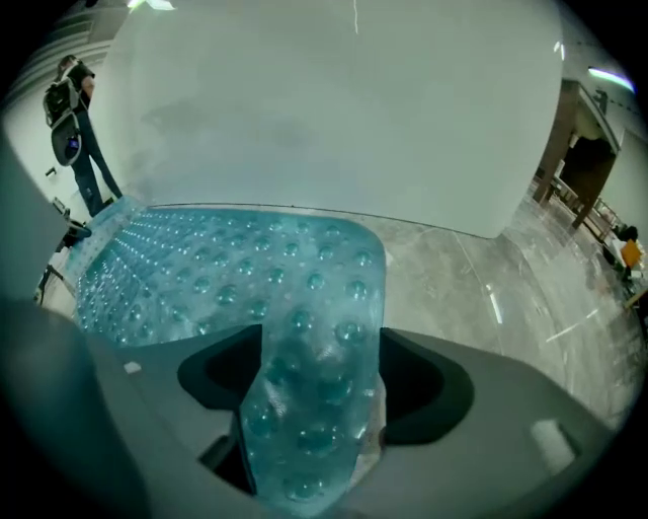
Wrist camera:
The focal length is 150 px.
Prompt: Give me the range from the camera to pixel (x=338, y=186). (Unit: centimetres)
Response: From the lens, pixel (x=338, y=186) is about 20.8 centimetres away.

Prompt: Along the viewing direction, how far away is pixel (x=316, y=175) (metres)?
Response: Relative to the camera, pixel (x=316, y=175) sits at a depth of 0.205 metres.

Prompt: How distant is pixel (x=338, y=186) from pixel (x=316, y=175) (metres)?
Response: distance from pixel (x=316, y=175) to pixel (x=338, y=186) is roughly 0.035 metres

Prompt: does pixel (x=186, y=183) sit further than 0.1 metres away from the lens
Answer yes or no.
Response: Yes

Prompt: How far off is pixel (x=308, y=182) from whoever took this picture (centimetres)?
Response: Seen from the camera, pixel (x=308, y=182) lies at a depth of 21.5 centimetres.

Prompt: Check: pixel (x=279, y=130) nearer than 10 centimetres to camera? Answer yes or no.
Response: No

